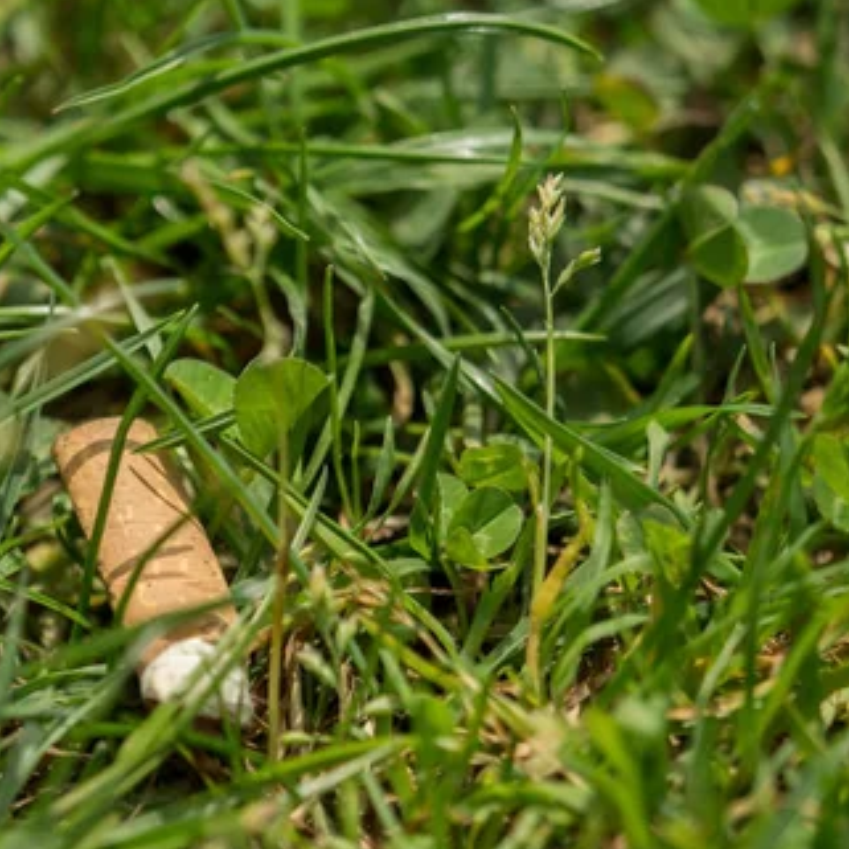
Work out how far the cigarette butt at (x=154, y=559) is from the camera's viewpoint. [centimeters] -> 19.8
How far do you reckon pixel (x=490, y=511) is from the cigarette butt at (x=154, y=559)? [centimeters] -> 2.8
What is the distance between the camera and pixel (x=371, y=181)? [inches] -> 9.1
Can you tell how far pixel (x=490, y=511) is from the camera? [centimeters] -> 20.2
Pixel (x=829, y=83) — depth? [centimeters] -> 24.6
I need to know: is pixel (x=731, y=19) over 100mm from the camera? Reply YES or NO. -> YES
